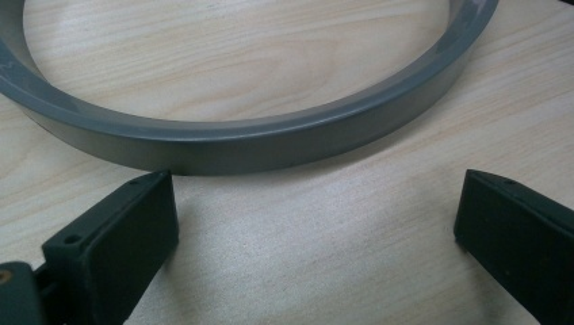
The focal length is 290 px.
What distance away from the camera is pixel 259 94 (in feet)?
0.40

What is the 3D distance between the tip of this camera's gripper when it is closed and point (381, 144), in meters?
0.03

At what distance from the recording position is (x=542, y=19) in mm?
146

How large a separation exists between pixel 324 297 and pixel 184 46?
0.396ft

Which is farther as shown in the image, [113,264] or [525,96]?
[525,96]

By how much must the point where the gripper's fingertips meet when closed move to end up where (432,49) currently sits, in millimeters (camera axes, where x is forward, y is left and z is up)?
(1, -46, 50)

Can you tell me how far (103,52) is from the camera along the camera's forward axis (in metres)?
0.13

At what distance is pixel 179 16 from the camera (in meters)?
0.14

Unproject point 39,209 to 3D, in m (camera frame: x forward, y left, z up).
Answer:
(0.099, 0.084, -0.016)

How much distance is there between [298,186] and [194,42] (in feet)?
0.28

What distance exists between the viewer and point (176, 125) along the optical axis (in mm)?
93

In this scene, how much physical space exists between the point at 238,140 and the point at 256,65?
2.19 inches

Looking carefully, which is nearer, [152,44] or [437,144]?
[437,144]

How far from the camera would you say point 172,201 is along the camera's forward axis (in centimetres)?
8.5

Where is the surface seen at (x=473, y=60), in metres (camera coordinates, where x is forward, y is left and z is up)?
(0.133, -0.086, 0.047)

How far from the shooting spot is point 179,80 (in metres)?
0.13

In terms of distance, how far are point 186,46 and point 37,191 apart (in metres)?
0.08

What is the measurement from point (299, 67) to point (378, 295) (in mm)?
95

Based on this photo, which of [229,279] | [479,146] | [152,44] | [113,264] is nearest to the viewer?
[113,264]

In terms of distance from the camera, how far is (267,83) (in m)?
0.13

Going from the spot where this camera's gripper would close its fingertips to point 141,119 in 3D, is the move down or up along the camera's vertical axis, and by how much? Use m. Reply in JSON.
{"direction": "up", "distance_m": 0.021}

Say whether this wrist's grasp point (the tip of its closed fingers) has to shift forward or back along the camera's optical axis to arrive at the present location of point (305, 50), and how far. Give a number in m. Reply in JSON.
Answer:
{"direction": "forward", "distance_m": 0.022}

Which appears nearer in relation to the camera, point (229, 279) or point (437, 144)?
point (229, 279)

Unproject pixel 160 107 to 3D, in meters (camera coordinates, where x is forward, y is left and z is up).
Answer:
(0.119, 0.051, 0.022)

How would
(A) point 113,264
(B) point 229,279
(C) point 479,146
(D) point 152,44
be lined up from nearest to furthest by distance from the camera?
1. (A) point 113,264
2. (B) point 229,279
3. (C) point 479,146
4. (D) point 152,44

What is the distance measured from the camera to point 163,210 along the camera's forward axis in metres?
0.08

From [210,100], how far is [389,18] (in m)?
0.10
